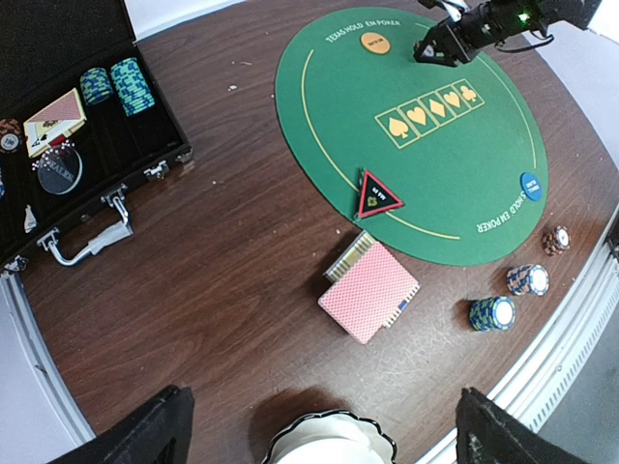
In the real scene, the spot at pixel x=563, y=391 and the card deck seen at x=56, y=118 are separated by 82.9 cm, point to point.
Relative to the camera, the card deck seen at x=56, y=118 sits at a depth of 30.4 cm.
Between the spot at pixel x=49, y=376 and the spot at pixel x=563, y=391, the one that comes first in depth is the spot at pixel x=49, y=376.
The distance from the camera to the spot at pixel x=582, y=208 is 48.2 cm.
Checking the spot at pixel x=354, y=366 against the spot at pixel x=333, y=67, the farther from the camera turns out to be the spot at pixel x=333, y=67.
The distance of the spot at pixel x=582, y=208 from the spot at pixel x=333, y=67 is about 52.6 cm.
